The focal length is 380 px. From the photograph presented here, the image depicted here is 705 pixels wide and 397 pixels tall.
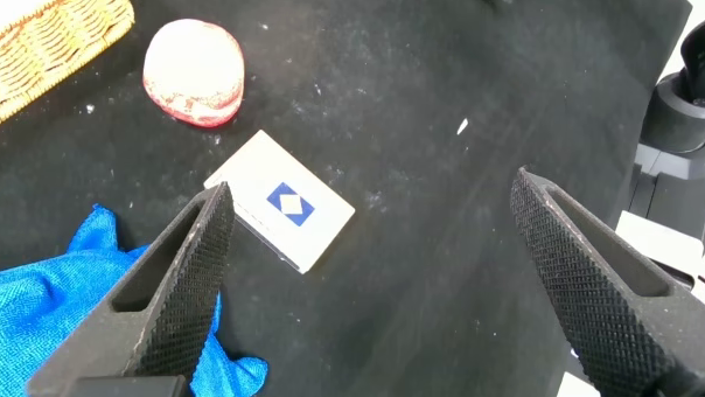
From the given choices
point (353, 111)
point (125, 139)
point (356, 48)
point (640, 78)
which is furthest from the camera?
point (640, 78)

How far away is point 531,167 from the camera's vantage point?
389 mm

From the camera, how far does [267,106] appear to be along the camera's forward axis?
12.45 inches

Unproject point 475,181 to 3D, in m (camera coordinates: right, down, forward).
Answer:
(0.117, -0.016, 0.361)

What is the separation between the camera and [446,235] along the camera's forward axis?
332mm

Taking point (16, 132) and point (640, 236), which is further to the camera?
point (640, 236)

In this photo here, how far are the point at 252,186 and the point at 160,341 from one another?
8.28 inches

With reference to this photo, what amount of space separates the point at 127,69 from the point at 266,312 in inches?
8.48

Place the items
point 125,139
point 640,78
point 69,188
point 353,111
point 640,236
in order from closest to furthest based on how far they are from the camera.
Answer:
point 69,188 → point 125,139 → point 353,111 → point 640,236 → point 640,78

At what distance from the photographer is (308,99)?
330 millimetres

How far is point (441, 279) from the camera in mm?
318

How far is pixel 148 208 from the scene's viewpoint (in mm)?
261

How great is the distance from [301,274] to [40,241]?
6.78 inches

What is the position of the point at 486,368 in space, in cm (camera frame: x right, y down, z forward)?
(10.8, 13.8, 30.5)

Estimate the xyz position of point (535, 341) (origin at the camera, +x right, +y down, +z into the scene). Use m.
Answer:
(0.159, 0.124, 0.329)

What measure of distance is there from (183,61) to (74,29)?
0.083 meters

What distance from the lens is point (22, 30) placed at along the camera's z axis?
0.715 ft

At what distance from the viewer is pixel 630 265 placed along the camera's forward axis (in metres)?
0.084

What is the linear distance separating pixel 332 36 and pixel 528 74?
229mm

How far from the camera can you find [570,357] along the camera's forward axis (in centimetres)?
33.8

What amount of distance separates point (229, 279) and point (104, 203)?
10.0 centimetres

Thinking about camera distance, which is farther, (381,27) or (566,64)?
(566,64)

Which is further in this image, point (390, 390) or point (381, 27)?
point (381, 27)
